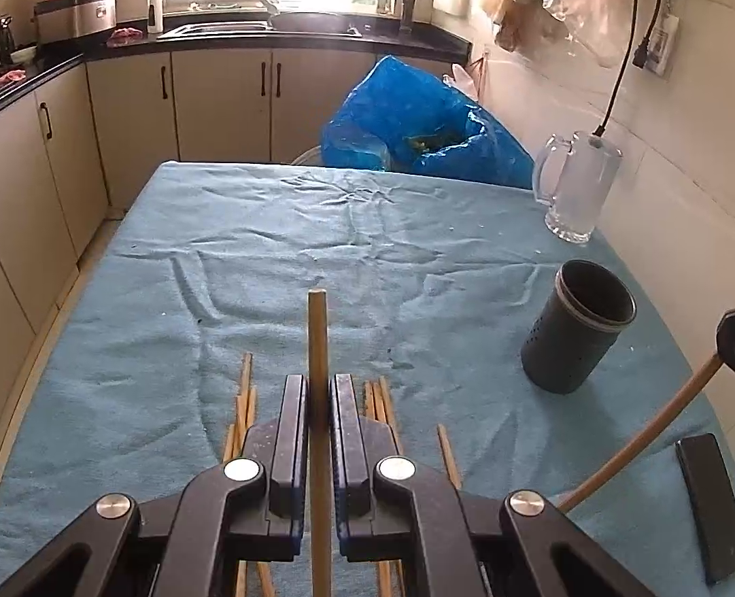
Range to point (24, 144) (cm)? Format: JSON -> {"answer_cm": 85}
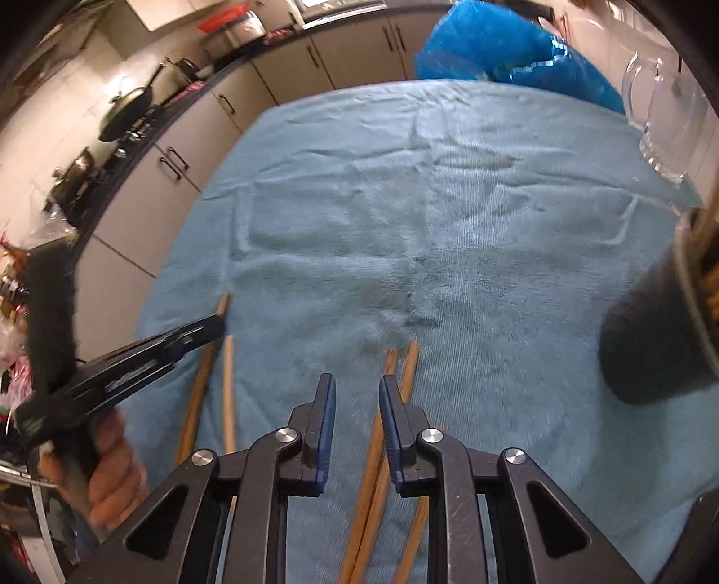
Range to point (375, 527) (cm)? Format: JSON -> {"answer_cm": 12}
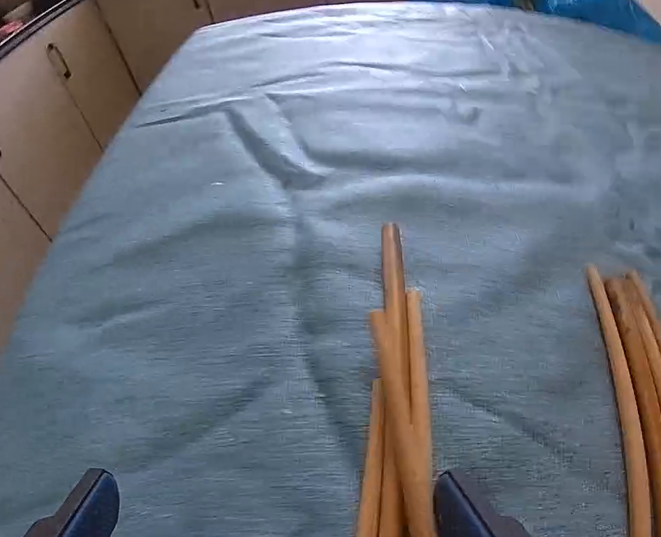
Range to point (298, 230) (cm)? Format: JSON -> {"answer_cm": 18}
